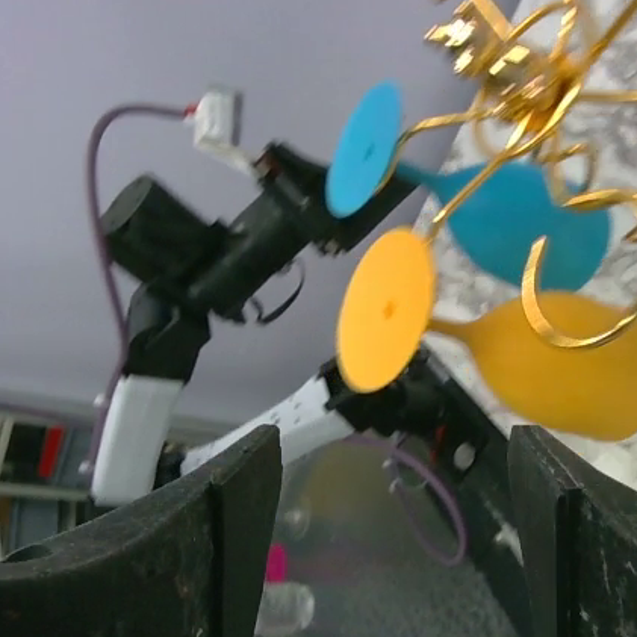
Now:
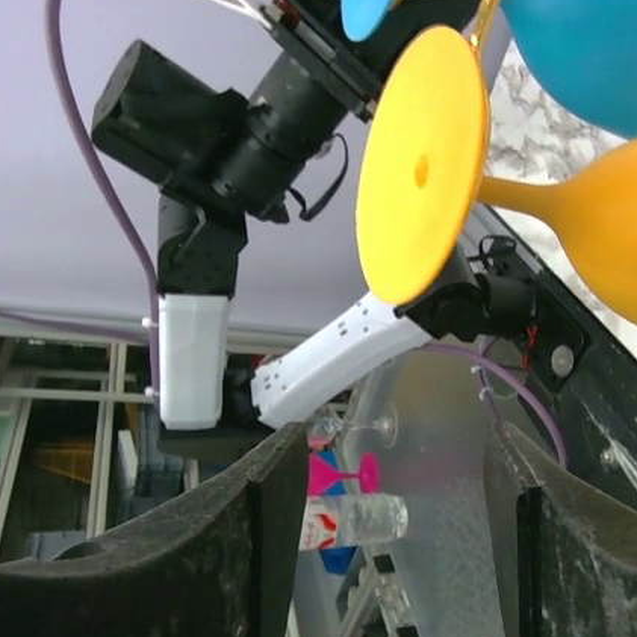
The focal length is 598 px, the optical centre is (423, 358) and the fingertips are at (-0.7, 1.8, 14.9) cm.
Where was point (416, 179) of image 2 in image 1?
[384, 314]
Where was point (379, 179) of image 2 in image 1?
[356, 310]
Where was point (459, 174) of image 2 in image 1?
[416, 315]
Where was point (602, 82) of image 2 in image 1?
[501, 248]
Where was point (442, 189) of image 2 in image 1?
[403, 323]
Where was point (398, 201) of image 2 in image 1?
[370, 326]
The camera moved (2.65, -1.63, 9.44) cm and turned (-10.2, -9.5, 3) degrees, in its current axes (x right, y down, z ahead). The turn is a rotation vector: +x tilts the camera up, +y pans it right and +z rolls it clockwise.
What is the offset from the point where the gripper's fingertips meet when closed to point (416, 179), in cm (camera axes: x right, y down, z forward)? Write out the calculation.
In image 1: (384, 314)
Lens distortion: small
Without the rotation = (384, 314) rotated by (10.2, 9.5, -3) degrees = (479, 203)
Shift in x = 479 − 416 = 63 px
Pixels from centre = 479 − 423 = 56 px
Depth = (focal length × move right − pixels from centre × move ahead) / shift = (598 × 2.65 − 56 × 9.44) / 63 = (1584.7 − 528.64) / 63 = 1056.06 / 63 = 16.8 cm
Right of the camera = (x − centre x) × depth / focal length = (416 − 423) × 16.8 / 598 = -0.2 cm
Down from the camera = (y − centre y) × depth / focal length = (179 − 358) × 16.8 / 598 = -5.0 cm
Offset = (right, down, depth) − fingertips = (-0.2, -5.0, 16.8) − (-0.7, 1.8, 14.9) = (0.5, -6.8, 1.9) cm
Between the fingers? no
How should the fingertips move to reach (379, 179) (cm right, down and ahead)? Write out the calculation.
In image 1: (356, 310)
Lens distortion: small
Without the rotation = (356, 310) rotated by (10.2, 9.5, -3) degrees = (450, 202)
Shift in x = 450 − 379 = 71 px
Pixels from centre = 450 − 423 = 27 px
Depth = (focal length × move right − pixels from centre × move ahead) / shift = (598 × 2.65 − 27 × 9.44) / 71 = (1584.7 − 254.88) / 71 = 1329.82 / 71 = 18.7 cm
Right of the camera = (x − centre x) × depth / focal length = (379 − 423) × 18.7 / 598 = -1.4 cm
Down from the camera = (y − centre y) × depth / focal length = (179 − 358) × 18.7 / 598 = -5.6 cm
Offset = (right, down, depth) − fingertips = (-1.4, -5.6, 18.7) − (-0.7, 1.8, 14.9) = (-0.7, -7.4, 3.8) cm
Between the fingers? no
